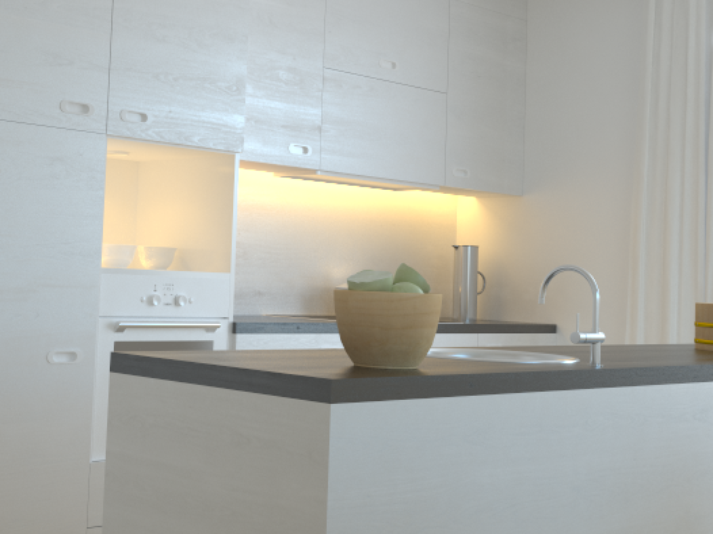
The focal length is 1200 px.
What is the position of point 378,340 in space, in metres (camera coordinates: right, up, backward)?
(0.04, -0.13, -2.22)

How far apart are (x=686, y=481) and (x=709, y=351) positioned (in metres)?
0.84

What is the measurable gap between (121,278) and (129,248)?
13.0 inches

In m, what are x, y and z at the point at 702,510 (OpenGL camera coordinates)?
(0.78, -0.55, -2.88)

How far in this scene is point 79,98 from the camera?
146 inches

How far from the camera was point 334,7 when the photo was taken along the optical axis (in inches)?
191

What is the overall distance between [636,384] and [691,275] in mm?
2664

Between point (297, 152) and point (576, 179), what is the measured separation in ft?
5.08

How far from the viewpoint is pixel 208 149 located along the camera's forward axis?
4.13 meters

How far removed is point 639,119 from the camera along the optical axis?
538cm

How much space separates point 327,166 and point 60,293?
150 cm

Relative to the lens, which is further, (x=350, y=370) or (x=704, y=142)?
(x=704, y=142)

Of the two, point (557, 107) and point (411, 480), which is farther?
point (557, 107)

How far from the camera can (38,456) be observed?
3.63m

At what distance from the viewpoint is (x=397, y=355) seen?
223cm

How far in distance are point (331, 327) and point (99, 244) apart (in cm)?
112

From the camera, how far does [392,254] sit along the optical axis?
226 inches

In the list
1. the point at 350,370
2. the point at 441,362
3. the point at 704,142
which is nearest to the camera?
the point at 350,370

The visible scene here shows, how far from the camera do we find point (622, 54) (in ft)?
18.1

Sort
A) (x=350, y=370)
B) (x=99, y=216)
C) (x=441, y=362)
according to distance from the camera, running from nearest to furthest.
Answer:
(x=350, y=370)
(x=441, y=362)
(x=99, y=216)

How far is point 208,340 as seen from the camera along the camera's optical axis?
4.15 meters

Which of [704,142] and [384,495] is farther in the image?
[704,142]

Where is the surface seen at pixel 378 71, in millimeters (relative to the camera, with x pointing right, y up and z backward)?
(94, 827, -5061)
